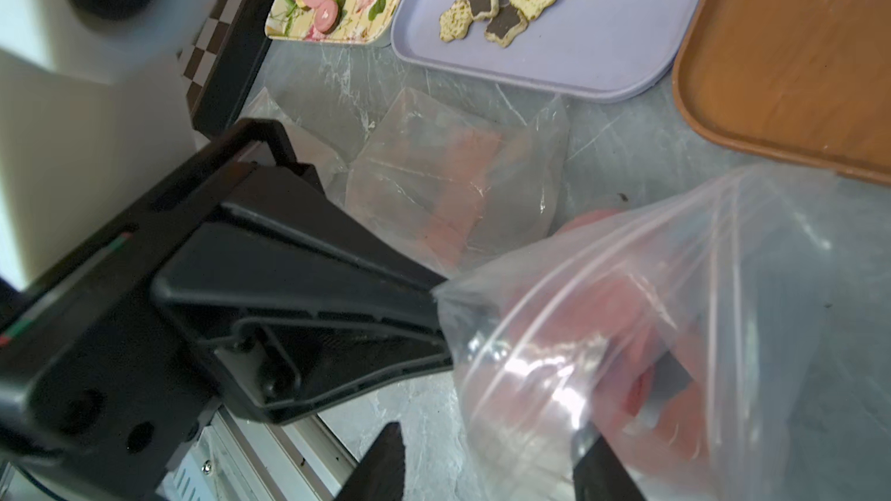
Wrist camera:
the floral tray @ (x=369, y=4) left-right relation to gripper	Left.
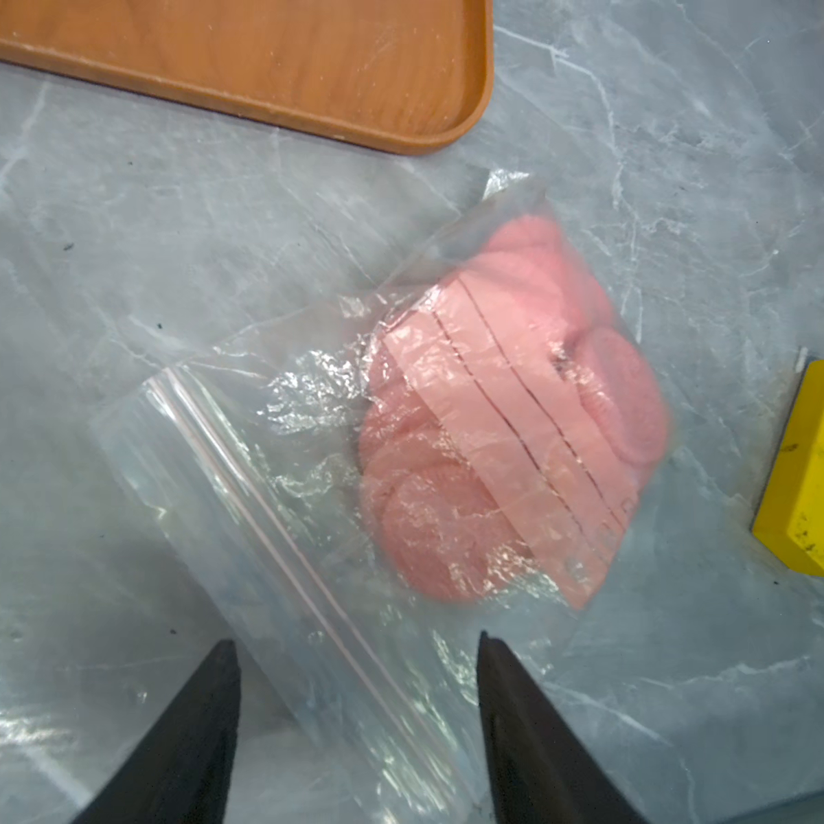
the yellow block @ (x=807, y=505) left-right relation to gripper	Right.
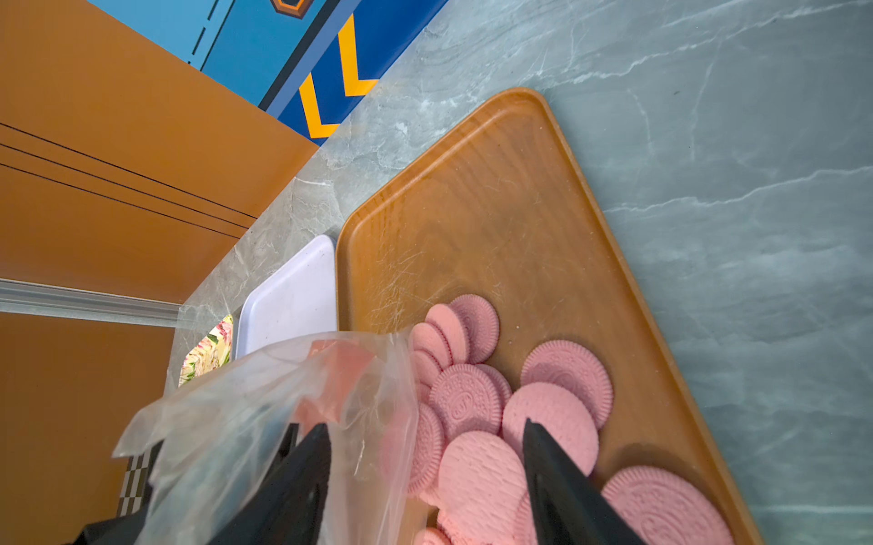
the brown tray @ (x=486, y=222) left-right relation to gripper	Right.
